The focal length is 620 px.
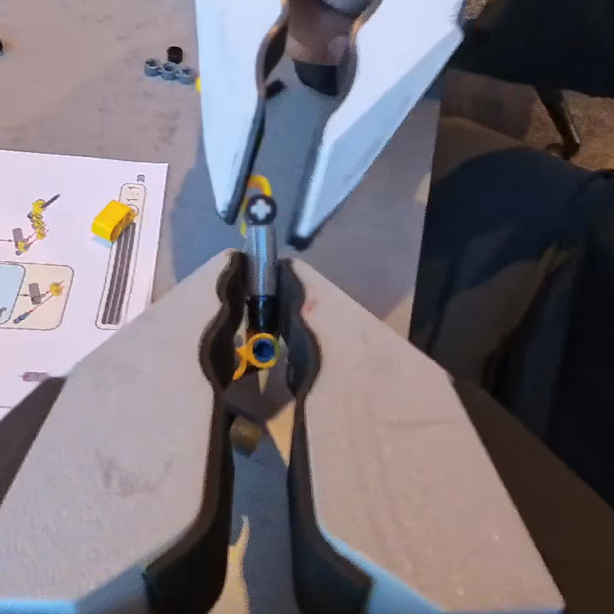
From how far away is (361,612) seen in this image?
69 millimetres

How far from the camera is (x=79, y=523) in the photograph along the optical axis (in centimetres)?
7.0

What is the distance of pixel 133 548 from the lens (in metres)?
0.07

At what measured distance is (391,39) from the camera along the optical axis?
150 mm

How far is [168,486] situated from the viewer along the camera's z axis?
7.6 cm

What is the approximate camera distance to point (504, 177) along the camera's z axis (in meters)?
0.43

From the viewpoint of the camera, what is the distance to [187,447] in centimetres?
8.2

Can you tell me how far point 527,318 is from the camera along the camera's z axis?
32.5cm
